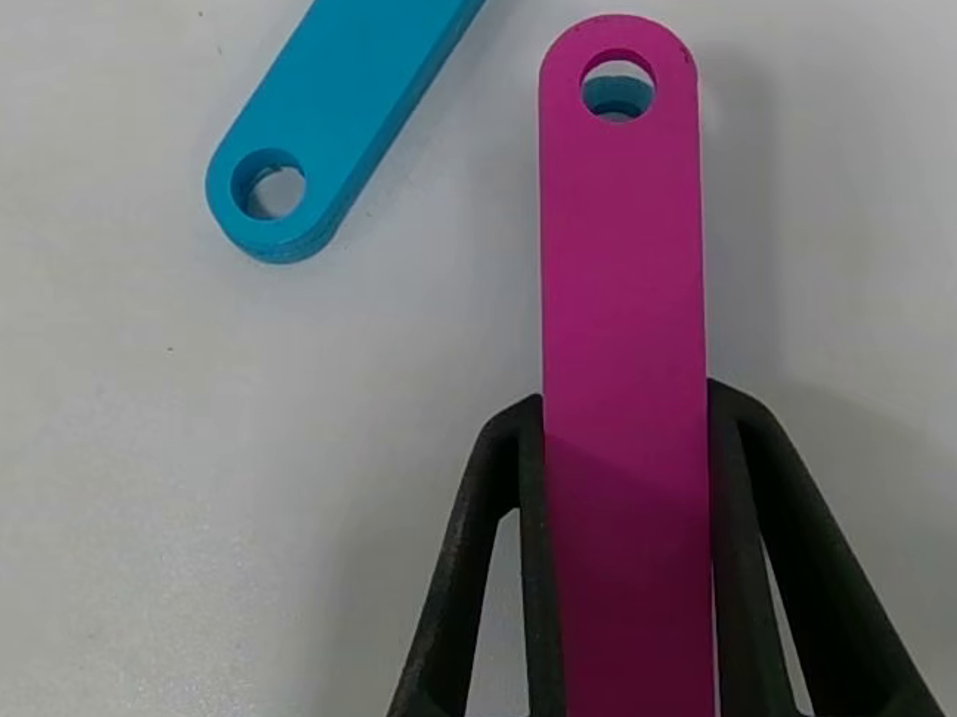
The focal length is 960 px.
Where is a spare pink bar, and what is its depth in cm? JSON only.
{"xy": [619, 245], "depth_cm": 11.7}
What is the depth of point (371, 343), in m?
0.133
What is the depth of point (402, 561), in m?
0.130
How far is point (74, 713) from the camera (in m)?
0.131
